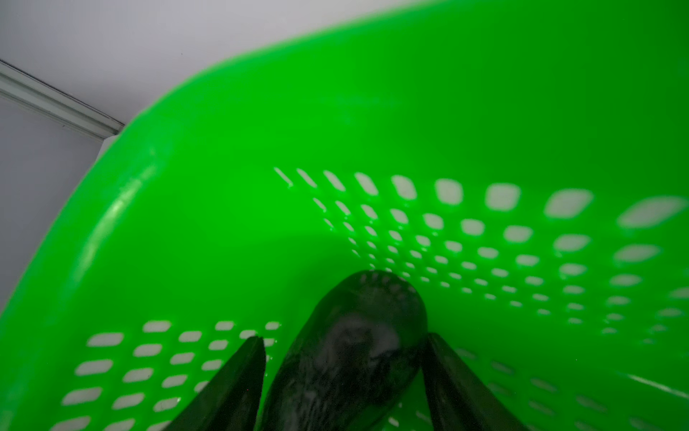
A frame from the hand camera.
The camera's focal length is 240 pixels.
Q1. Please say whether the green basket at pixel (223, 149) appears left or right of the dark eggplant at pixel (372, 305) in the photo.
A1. left

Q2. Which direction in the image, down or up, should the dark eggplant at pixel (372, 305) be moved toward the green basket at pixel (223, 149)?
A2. up

